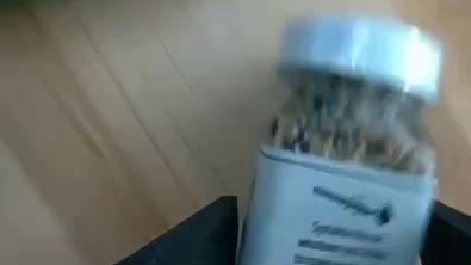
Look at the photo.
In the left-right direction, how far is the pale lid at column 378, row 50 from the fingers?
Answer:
Right: 1.0 centimeters
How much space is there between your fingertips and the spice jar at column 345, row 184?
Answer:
2.9 centimeters
